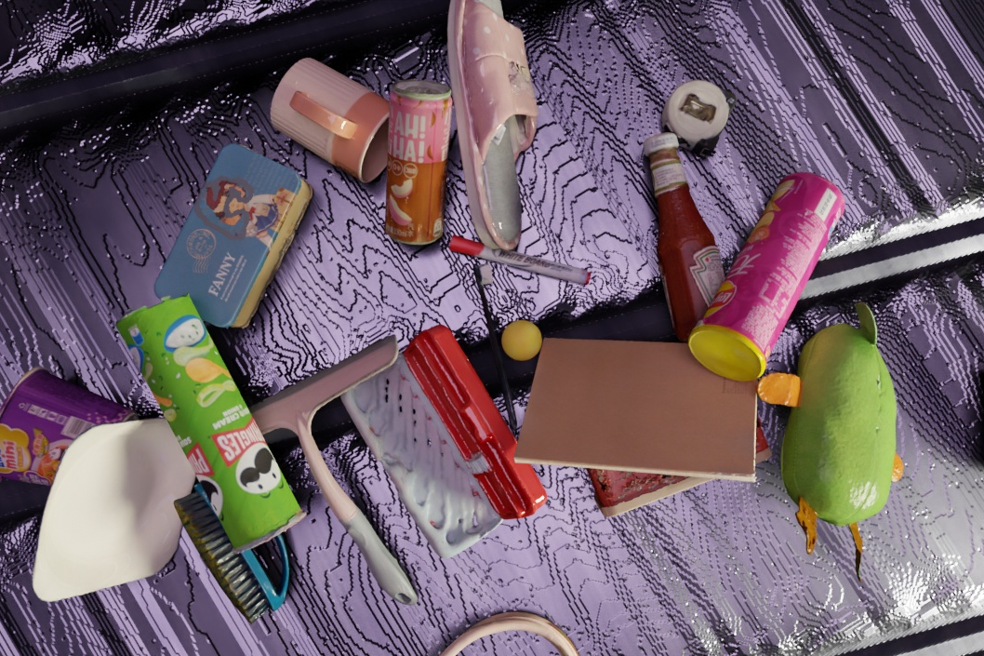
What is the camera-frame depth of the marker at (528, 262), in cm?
86.1
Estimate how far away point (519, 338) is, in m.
0.824
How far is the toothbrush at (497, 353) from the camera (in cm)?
82.7
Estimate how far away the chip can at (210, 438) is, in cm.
77.8
